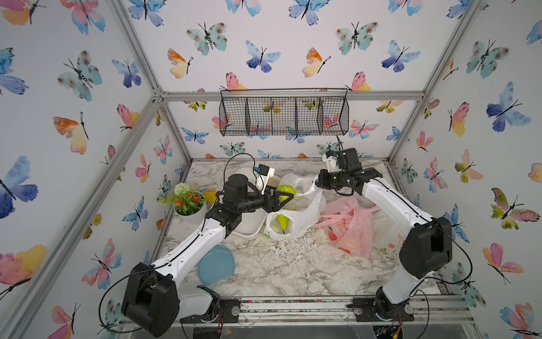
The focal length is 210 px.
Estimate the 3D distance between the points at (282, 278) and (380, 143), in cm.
88.1
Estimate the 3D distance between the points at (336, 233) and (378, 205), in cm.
32.0
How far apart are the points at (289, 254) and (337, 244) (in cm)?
20.1
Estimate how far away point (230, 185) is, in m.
0.589
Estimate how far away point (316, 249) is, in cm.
89.8
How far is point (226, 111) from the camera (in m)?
0.990
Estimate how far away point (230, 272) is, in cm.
84.2
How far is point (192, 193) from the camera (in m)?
0.887
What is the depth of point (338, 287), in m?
0.807
